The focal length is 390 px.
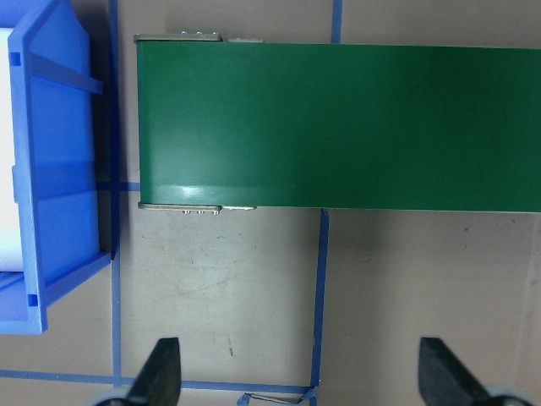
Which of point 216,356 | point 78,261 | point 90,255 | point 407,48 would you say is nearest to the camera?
point 407,48

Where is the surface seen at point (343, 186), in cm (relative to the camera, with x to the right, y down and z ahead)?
(6.7, -1.7, 37.0)

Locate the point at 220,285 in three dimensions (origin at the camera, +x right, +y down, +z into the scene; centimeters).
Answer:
(-6.1, 9.4, 45.8)

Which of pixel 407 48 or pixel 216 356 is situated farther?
pixel 216 356

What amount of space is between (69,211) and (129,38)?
19.5cm

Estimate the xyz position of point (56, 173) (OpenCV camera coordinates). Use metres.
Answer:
(-0.196, -0.028, 0.355)

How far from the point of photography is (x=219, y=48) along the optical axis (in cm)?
35.6

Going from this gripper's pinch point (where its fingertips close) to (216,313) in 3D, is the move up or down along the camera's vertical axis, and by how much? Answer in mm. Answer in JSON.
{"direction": "down", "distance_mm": 71}

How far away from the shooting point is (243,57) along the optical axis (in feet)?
1.172

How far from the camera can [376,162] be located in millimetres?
368

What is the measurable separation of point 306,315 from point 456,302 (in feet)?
0.575

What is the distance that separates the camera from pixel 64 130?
369 mm

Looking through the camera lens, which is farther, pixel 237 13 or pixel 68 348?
pixel 68 348

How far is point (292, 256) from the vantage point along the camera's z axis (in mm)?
452

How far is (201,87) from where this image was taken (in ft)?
1.187

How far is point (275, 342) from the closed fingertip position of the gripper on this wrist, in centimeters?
32.3

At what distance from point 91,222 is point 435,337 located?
16.35 inches

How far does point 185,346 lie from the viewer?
0.468 m

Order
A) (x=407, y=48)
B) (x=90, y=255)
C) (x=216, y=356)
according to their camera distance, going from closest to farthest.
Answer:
(x=407, y=48)
(x=90, y=255)
(x=216, y=356)

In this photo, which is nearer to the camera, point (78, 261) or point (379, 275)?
point (78, 261)

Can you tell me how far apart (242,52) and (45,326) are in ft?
0.954

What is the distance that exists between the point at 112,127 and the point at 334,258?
291 millimetres

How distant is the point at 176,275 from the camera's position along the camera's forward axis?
1.500 ft

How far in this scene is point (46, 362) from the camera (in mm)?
475

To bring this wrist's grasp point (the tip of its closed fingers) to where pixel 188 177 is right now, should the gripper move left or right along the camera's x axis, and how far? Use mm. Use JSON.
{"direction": "left", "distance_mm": 93}

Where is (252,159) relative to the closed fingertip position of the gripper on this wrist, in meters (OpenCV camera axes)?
(-0.032, -0.100, 0.209)

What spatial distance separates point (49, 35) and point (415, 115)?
1.082ft
